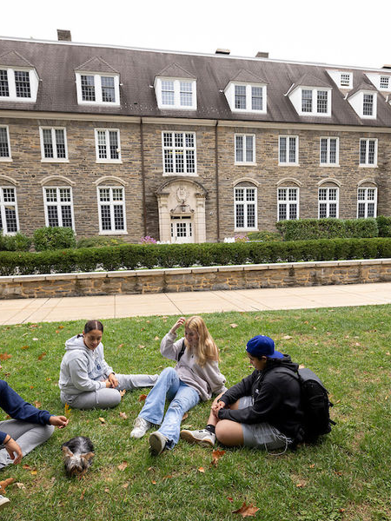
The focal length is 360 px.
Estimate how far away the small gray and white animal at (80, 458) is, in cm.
286.9
